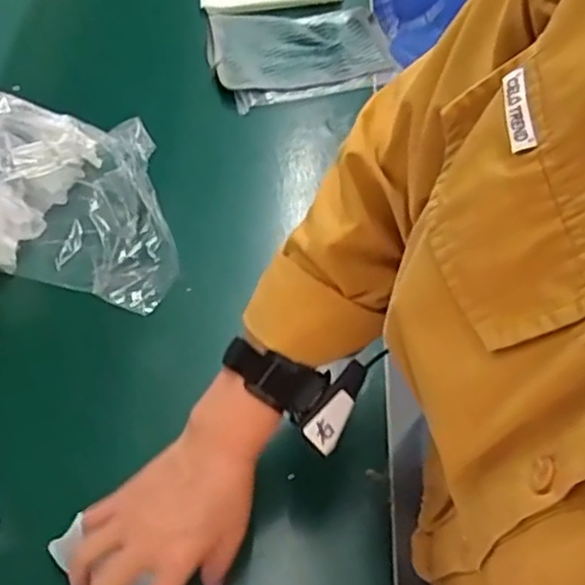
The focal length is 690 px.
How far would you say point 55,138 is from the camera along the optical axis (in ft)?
2.207

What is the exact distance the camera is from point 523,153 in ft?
0.816

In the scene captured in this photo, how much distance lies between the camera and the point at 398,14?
2082 mm

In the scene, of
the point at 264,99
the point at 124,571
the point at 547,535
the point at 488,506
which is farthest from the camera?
the point at 264,99

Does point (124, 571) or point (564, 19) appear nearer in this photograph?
point (564, 19)

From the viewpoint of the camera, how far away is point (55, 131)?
2.229 feet

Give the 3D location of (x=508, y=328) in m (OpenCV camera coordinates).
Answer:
(0.081, 0.014, 0.262)

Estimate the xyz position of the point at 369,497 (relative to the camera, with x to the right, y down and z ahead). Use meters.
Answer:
(0.063, 0.167, 0.558)

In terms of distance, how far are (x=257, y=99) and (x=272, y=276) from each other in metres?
0.424

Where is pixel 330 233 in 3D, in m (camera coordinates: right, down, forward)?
(0.023, -0.036, 0.426)

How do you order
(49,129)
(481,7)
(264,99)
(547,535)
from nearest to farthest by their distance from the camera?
(547,535)
(481,7)
(49,129)
(264,99)

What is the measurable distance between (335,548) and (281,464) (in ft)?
0.264

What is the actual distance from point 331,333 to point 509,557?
21.5 cm

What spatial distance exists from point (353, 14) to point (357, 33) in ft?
0.100

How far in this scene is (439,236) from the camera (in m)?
0.282

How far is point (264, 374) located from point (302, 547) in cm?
17.4

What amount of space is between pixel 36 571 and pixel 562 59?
512mm

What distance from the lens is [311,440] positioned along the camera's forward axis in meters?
0.469

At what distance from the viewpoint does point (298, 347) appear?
45.4cm

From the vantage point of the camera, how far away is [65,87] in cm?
113.6

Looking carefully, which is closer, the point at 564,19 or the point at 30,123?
the point at 564,19

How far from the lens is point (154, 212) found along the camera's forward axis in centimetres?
70.0

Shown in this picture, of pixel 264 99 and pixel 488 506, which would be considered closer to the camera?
pixel 488 506
